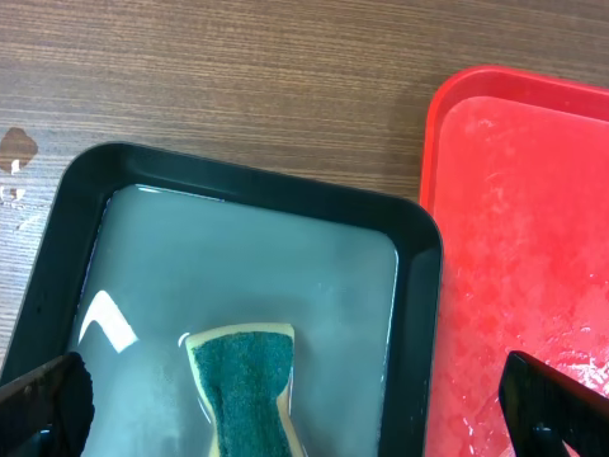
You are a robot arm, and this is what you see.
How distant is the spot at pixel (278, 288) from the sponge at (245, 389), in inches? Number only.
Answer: 2.3
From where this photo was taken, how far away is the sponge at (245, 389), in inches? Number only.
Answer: 7.5
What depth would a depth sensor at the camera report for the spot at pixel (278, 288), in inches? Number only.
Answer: 9.1
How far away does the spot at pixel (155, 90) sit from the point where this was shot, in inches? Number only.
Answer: 10.0
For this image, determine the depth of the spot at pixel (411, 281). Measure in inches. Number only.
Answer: 9.0
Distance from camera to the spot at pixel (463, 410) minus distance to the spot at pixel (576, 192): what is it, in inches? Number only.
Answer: -1.6
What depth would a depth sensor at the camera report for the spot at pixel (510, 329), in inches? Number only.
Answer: 9.7
